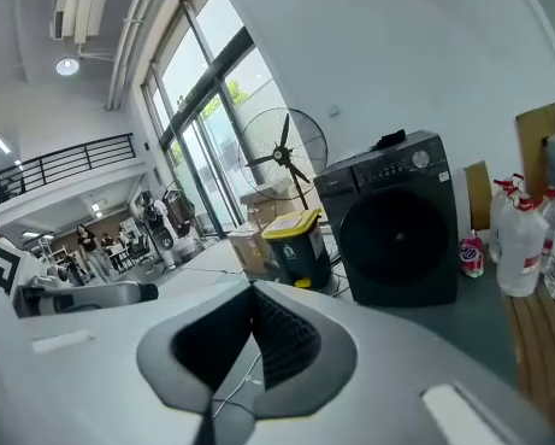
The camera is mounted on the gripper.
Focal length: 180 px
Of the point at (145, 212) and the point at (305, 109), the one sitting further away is the point at (145, 212).
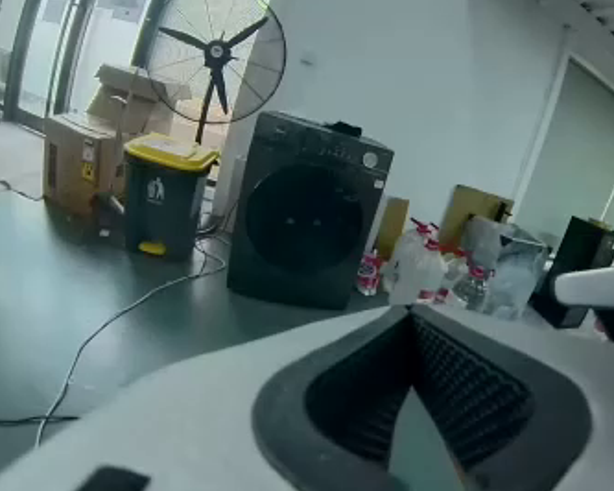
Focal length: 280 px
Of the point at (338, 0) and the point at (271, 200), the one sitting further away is the point at (338, 0).
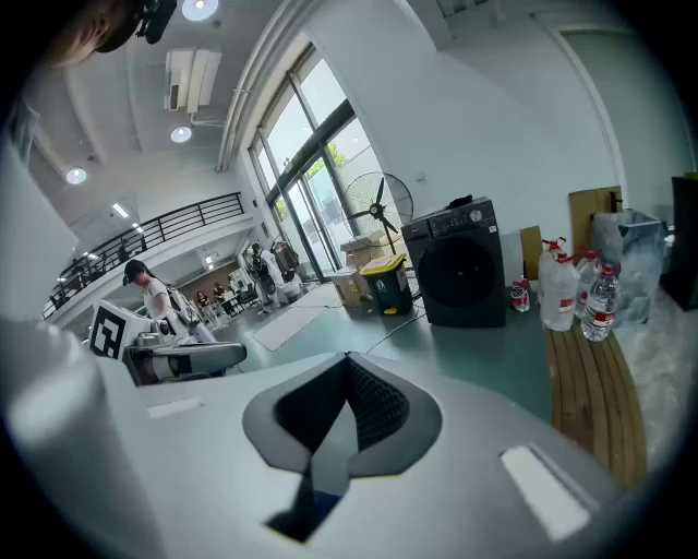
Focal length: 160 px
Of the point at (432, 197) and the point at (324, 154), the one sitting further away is the point at (324, 154).
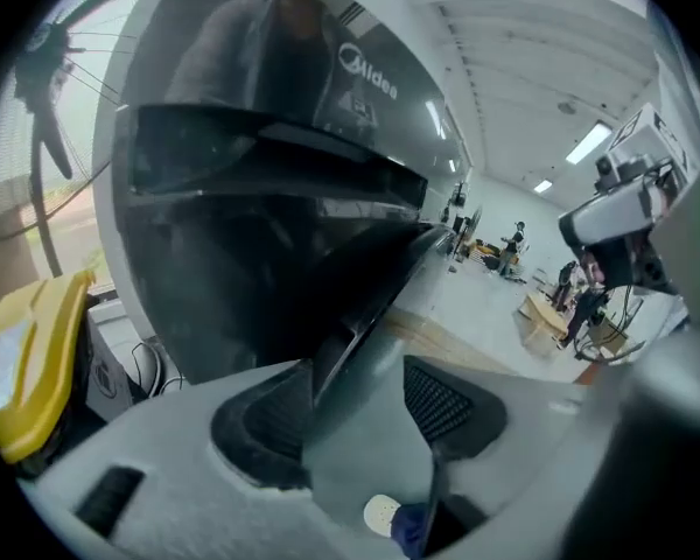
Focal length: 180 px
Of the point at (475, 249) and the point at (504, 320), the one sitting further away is the point at (475, 249).
